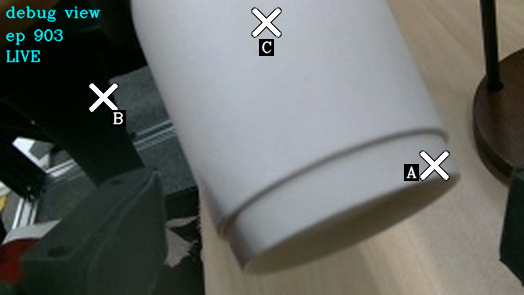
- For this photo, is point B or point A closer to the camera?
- point A
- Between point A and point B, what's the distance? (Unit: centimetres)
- about 42.0 cm
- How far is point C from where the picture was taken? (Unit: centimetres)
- about 9.1 cm
